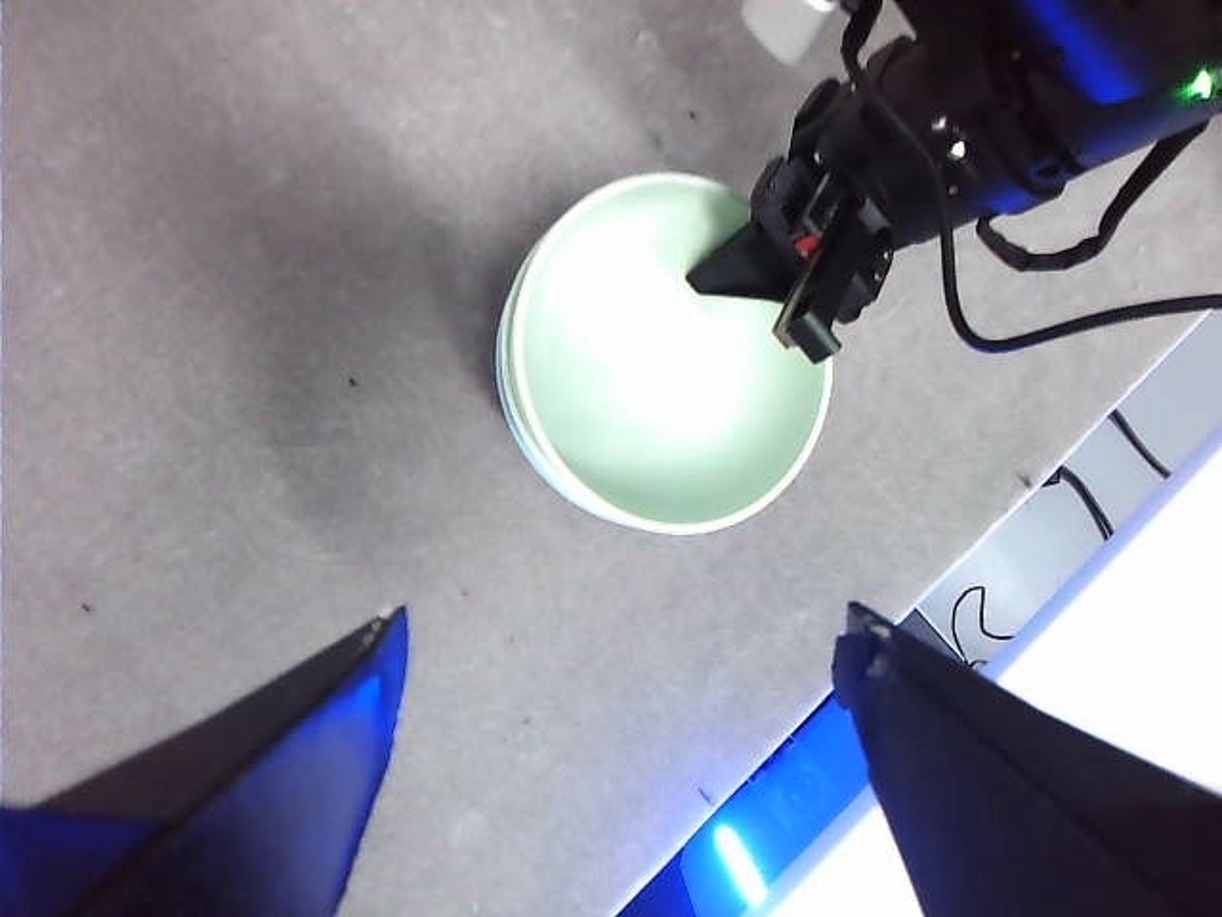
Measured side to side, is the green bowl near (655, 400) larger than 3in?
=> yes
